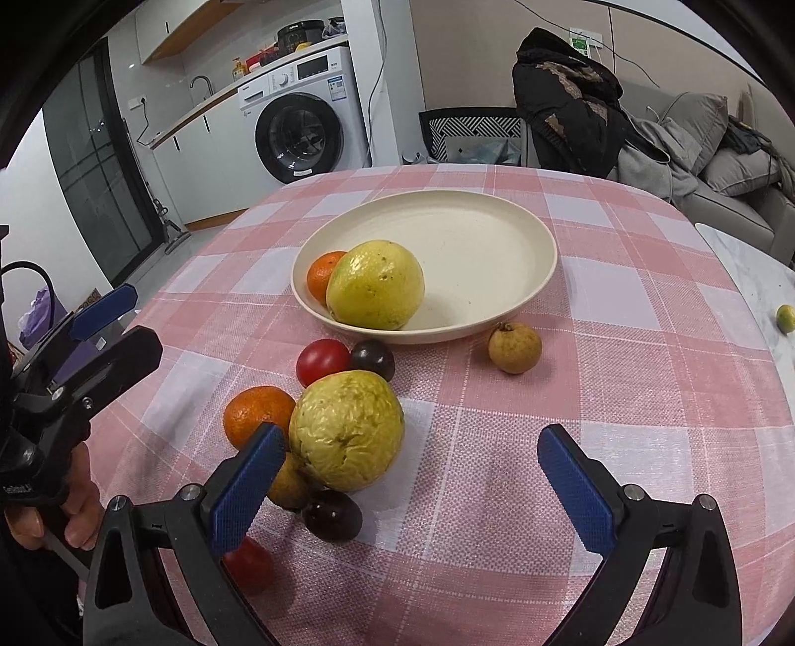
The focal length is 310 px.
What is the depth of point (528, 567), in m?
0.094
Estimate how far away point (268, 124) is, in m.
1.021
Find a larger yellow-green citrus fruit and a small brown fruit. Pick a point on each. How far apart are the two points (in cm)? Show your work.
Larger yellow-green citrus fruit: pixel (376, 285), depth ≈ 15.0 cm
Small brown fruit: pixel (515, 344), depth ≈ 14.3 cm
Gap in the image plane ≈ 7.4 cm
Depth gap = 15.0 − 14.3 = 0.7 cm
Distance = √(gap in the image plane² + depth gap²) = √(7.4² + 0.7²) = 7.4 cm
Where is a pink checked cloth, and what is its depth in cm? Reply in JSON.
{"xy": [655, 368], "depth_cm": 14.3}
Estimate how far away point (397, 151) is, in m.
1.108
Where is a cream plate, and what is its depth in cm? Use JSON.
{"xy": [484, 252], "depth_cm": 23.3}
